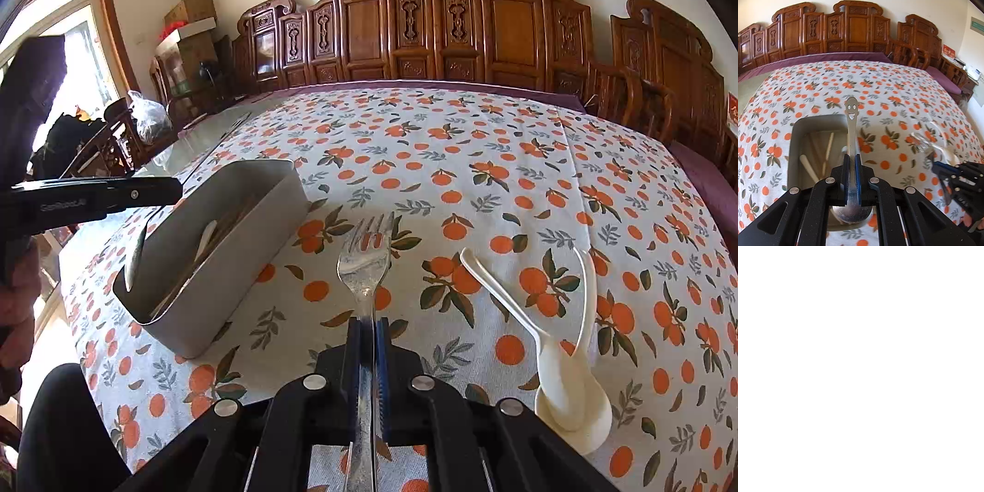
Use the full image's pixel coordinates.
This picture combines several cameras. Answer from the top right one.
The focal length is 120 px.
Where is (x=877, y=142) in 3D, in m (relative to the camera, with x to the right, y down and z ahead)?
(0.039, 0.045, 0.267)

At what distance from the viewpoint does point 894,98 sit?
391 mm

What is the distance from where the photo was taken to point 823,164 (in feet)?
0.705

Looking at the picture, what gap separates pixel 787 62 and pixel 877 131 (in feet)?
3.688

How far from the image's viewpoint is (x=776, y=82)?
0.404 meters

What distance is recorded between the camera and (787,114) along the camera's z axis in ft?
0.953

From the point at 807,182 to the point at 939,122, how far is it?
43.1 centimetres

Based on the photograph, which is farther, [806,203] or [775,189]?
[775,189]

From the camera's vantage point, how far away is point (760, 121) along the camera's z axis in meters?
0.261

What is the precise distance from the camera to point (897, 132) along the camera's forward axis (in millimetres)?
292

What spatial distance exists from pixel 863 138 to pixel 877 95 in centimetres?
17.9

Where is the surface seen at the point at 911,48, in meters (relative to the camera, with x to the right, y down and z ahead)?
(0.381, -0.551, 0.671)

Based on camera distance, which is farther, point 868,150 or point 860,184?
point 868,150

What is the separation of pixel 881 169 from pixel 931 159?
14.4 centimetres

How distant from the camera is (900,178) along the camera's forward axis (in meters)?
0.215

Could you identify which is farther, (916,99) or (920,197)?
(916,99)

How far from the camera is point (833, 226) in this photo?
139mm

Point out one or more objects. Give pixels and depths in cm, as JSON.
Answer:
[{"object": "box", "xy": [792, 151], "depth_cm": 17.8}, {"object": "spoon", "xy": [852, 132], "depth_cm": 12.0}]
